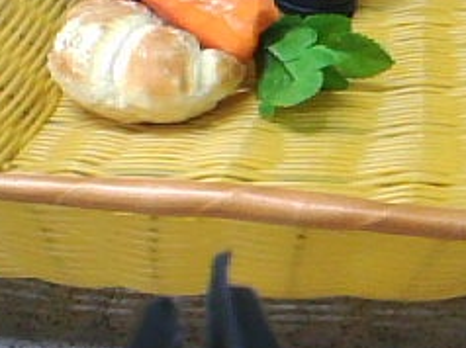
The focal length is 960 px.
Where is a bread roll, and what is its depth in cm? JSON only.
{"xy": [136, 69], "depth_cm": 42.5}
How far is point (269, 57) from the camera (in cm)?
46.9
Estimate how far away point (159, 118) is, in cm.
43.7
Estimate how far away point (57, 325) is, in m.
0.357
